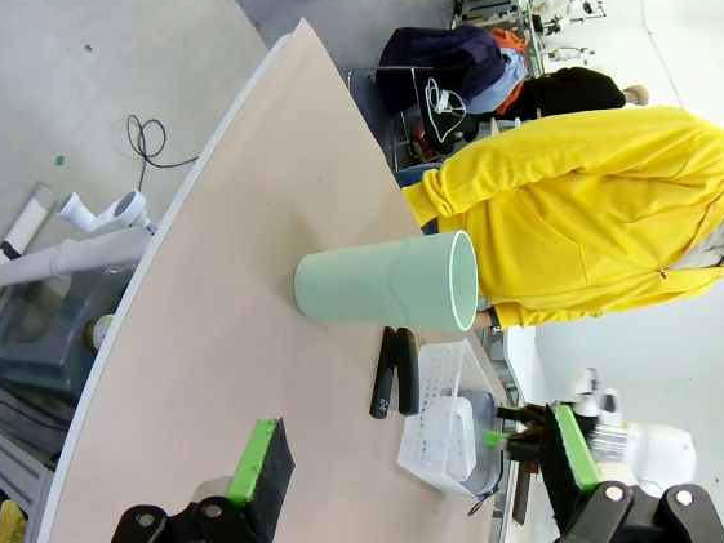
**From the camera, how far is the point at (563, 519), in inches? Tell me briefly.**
I'd estimate 4.0 inches.

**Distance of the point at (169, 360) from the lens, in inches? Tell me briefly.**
12.3 inches from the camera.

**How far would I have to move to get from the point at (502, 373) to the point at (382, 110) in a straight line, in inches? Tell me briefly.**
Approximately 66.6 inches.

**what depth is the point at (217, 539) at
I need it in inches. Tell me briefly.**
The depth is 3.3 inches.

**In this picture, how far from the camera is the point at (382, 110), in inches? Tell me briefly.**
Roughly 101.7 inches from the viewpoint.

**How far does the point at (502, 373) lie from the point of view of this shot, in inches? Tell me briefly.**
Its depth is about 61.3 inches.

